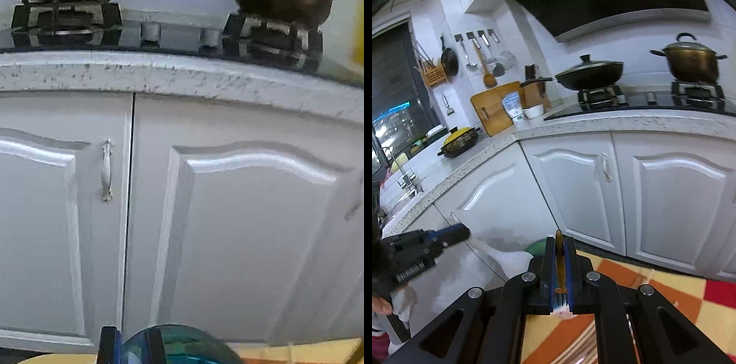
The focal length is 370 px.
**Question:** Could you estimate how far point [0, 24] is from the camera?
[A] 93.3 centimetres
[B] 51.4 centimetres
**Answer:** [A]

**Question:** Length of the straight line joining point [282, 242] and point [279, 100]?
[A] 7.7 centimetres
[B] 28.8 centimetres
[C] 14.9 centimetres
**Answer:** [B]

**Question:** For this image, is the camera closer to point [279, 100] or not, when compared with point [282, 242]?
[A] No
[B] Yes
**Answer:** [B]

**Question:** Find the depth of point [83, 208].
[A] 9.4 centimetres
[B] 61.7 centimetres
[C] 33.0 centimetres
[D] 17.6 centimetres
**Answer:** [B]

